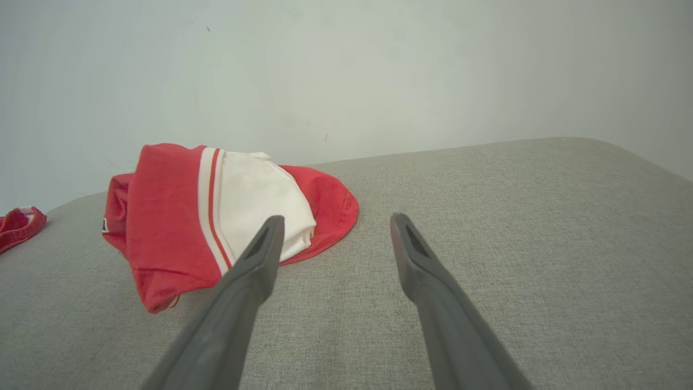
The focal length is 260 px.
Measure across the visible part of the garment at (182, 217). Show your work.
Physical span ≈ 19.7 cm
Endpoints: (111, 243), (314, 170)
Apparent span = √((314 − 111)² + (243 − 170)²) = 216 px
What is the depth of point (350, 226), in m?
0.268
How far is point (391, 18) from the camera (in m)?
0.485
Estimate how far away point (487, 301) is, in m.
0.185
